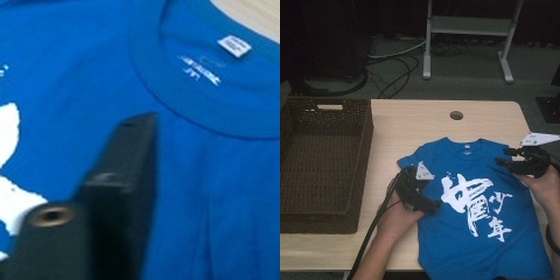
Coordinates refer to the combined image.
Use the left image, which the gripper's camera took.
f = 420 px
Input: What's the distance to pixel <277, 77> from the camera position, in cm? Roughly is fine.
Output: Approximately 21 cm.
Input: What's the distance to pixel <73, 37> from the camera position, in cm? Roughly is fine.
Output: Approximately 23 cm.
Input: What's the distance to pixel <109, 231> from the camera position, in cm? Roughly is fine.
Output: Approximately 7 cm.
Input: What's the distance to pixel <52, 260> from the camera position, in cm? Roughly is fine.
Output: Approximately 6 cm.
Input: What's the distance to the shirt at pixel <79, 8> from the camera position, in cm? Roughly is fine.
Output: Approximately 25 cm.
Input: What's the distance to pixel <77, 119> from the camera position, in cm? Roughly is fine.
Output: Approximately 20 cm.
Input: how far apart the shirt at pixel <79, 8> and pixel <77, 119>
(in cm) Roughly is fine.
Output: Approximately 8 cm.
